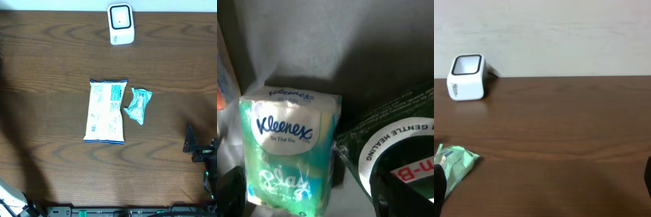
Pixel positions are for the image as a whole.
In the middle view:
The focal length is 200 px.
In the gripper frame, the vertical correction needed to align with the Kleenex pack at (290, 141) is 0.015 m up.
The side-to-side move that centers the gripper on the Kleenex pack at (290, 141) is 0.007 m to the left.
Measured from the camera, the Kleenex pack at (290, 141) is 0.096 m away.
